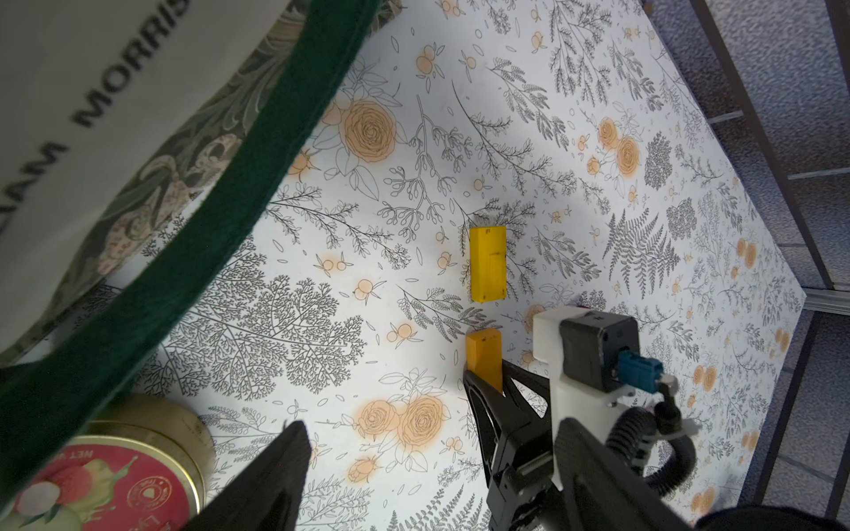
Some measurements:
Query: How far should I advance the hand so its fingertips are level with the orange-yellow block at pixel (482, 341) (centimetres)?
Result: Estimated 13.6 cm.
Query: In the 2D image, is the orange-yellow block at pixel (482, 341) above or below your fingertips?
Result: The orange-yellow block at pixel (482, 341) appears above the fingertips in the 2D image.
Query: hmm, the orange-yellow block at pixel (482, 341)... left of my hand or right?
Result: I'd say right.
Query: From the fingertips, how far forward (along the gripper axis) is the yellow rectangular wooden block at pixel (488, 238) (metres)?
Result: Still 0.168 m.
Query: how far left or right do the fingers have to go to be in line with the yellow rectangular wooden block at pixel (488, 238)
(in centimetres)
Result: 4.9 cm right or so.
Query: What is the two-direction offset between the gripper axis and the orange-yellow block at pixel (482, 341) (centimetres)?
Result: It's 4.5 cm right and 8.1 cm down in the gripper's frame.
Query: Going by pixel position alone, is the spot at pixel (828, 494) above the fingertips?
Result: No.
